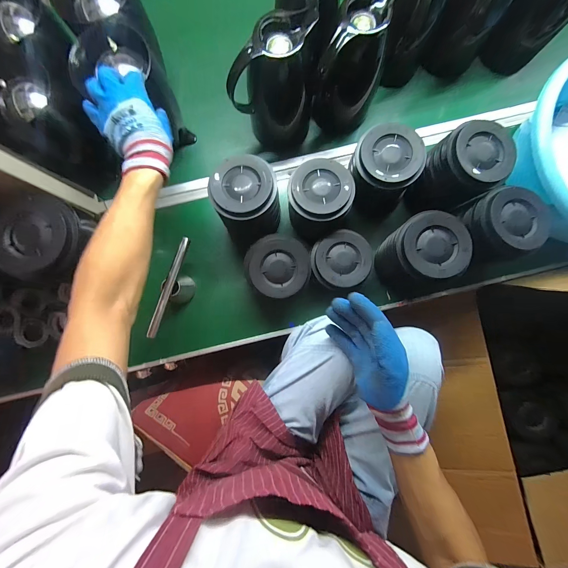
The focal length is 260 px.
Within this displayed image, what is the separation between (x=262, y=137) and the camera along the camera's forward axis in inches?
21.80

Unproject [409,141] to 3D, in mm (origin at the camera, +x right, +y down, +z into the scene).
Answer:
(222, -251, 453)

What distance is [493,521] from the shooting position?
58.1 cm

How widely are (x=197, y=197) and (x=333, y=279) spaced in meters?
0.346

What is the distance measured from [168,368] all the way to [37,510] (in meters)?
0.834

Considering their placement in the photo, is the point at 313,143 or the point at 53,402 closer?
the point at 53,402

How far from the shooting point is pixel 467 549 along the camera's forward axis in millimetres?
298

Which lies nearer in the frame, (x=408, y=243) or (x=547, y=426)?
(x=408, y=243)

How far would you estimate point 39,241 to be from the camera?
1.226 feet

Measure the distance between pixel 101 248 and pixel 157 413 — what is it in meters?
0.459

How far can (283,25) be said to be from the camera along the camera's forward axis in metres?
0.397

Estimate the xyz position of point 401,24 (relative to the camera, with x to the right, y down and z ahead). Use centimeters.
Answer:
(20.0, -44.0, 43.6)

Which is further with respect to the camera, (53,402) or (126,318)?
(126,318)

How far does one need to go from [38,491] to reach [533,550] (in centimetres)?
88.7

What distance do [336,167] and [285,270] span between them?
212mm

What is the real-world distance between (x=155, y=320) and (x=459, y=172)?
2.012ft

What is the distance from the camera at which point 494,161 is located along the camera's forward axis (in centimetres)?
43.7

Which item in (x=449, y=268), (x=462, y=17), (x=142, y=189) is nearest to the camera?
(x=142, y=189)

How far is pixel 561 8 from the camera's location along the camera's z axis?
448mm

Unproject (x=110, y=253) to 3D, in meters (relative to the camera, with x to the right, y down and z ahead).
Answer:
(-0.212, -0.038, 0.314)

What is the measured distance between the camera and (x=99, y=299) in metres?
0.294

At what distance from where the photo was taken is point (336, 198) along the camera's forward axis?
46.9 cm

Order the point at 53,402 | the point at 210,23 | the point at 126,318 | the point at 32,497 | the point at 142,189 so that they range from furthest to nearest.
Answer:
the point at 210,23 → the point at 142,189 → the point at 126,318 → the point at 53,402 → the point at 32,497
